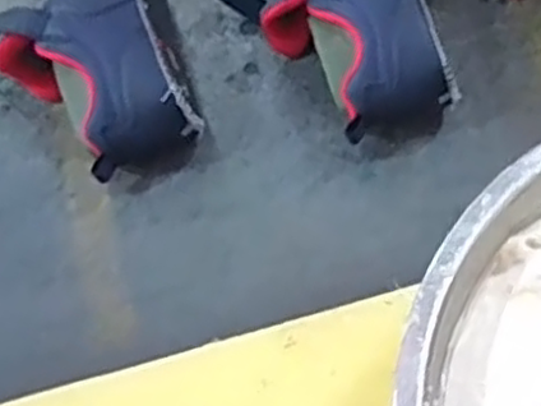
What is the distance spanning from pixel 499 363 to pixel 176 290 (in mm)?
239

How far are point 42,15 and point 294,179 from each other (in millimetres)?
206

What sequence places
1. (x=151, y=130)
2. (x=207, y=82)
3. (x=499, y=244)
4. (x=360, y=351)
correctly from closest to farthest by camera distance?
(x=499, y=244) → (x=360, y=351) → (x=151, y=130) → (x=207, y=82)

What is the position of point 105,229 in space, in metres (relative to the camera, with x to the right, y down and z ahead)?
(-0.111, 0.019, 0.596)

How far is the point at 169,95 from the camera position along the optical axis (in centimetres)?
57.2

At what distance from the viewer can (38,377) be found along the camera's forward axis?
53.9cm

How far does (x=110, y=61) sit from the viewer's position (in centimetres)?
58.7

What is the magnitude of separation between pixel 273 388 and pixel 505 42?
0.321 m

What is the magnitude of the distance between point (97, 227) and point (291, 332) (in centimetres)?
18.1

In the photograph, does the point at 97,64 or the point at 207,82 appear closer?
the point at 97,64

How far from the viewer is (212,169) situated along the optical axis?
2.005ft

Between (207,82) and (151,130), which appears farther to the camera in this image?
(207,82)

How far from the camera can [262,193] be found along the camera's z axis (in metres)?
0.591

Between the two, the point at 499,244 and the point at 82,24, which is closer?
the point at 499,244

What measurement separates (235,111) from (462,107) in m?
0.165

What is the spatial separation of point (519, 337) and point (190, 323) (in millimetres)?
230

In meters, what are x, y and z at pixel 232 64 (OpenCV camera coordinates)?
(-0.027, -0.103, 0.659)

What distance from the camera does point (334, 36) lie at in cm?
59.7

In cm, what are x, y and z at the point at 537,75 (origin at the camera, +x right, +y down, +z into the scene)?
(19.6, -9.3, 61.3)

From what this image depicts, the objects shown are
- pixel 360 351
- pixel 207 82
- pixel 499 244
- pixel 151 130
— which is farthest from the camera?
pixel 207 82

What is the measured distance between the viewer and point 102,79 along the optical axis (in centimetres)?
58.3

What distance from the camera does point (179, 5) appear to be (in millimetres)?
701

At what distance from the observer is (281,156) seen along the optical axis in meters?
0.606
